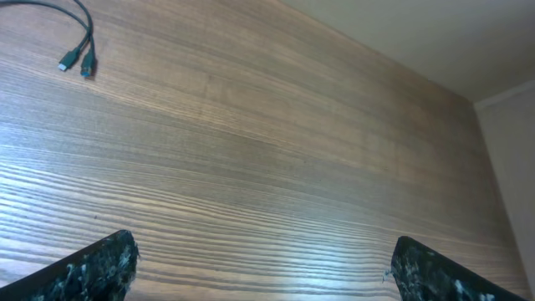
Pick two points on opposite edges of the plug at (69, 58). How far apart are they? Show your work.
Real span: about 3.9 cm
Endpoints: (59, 69), (79, 49)
Span in the image = sqrt((79 - 59)^2 + (69 - 49)^2) = 28 px
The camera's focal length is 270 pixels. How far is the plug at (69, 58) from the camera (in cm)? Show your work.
Depth = focal length * real span / span in the image = 270 * 3.9 / 28 = 37.6 cm
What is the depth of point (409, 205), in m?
0.619
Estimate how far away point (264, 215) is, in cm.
44.3
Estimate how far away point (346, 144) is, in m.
0.588
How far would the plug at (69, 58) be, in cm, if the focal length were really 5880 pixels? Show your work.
Depth = focal length * real span / span in the image = 5880 * 3.9 / 28 = 819.0 cm
